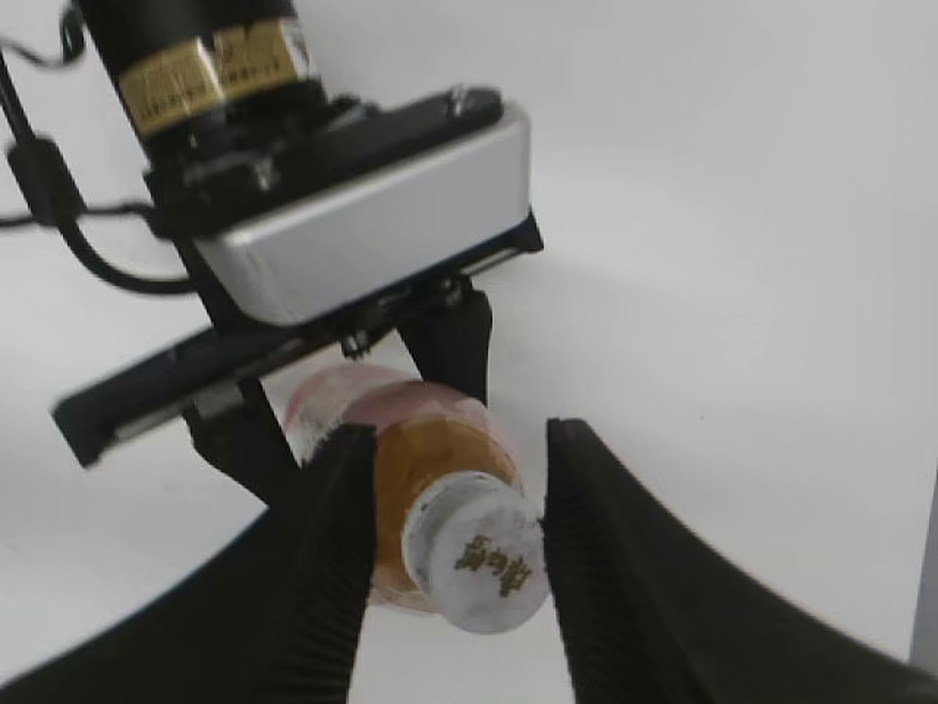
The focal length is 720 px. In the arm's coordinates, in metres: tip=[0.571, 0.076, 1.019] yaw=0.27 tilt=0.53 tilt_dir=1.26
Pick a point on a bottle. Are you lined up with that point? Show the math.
Bottle: pixel (460, 539)
Going straight down, the gripper lands at: (365, 418)
Offset right in the picture ≈ 0.006 m
Offset up in the picture ≈ -0.016 m
Picture right, in the arm's axes = (cos(yaw), sin(yaw)) = (cos(0.27), sin(0.27)) = (0.964, 0.267)
Picture up, in the arm's axes = (-sin(yaw), cos(yaw)) = (-0.267, 0.964)
Move = offset right × picture right + offset up × picture up = 0.006 × (0.964, 0.267) + (-0.016) × (-0.267, 0.964) = (0.010, -0.014) m
Goal = tip + move = (0.571, 0.076) + (0.010, -0.014) = (0.581, 0.062) m
Length of the move = √(0.010² + (-0.014)²) = 0.017 m
Lined up (within 0.02 m)? 0.017 < 0.02, so yes
